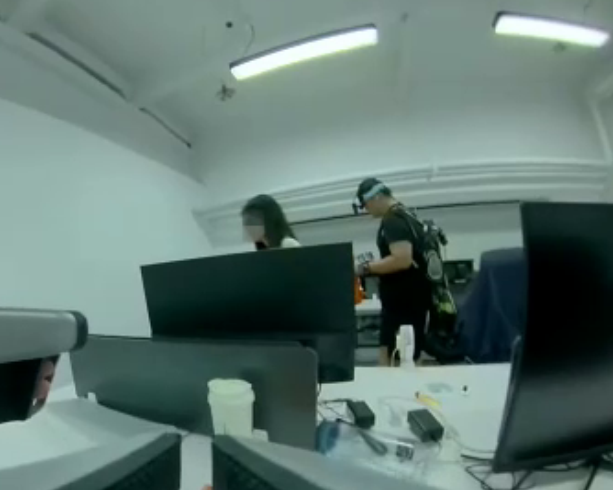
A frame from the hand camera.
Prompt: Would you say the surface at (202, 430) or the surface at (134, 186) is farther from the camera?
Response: The surface at (134, 186)

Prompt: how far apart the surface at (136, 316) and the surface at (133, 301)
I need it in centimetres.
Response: 14cm

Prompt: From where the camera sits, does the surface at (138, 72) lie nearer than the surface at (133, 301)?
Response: No

